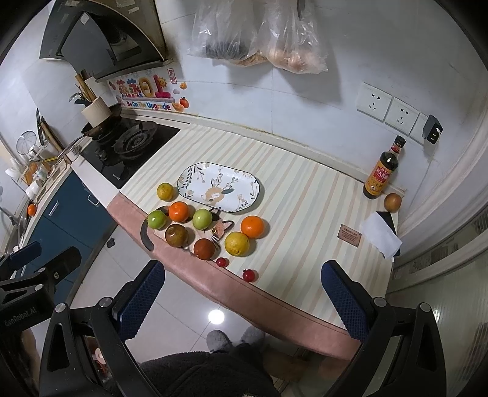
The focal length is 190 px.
1. Which of the sauce bottle at [387, 164] or the brown fruit at [204, 248] would a wiper moving downward from the image's top border reach sooner?
(A) the brown fruit
(B) the sauce bottle
B
2. When handing tools across in bottom-to-top image order, which of the sauce bottle at [387, 164] or the brown fruit at [204, 248] passes over last?
(A) the sauce bottle
(B) the brown fruit
A
3. If a scanner moves across this frame right to left, which of the sauce bottle at [387, 164] or the brown fruit at [204, 248] gets scanned earlier?
(A) the sauce bottle
(B) the brown fruit
A
4. Should the robot plan a narrower path for the oval deer-print plate at [227, 189] than for the brown fruit at [204, 248]?
(A) yes
(B) no
B
5. For the sentence 'the oval deer-print plate at [227, 189] is ___ than the brown fruit at [204, 248]', which word would give a correct statement, smaller or bigger?
(A) bigger
(B) smaller
A
6. Would shifting the brown fruit at [204, 248] a little to the right in the picture bring it closer to the sauce bottle at [387, 164] there?
(A) no
(B) yes
B
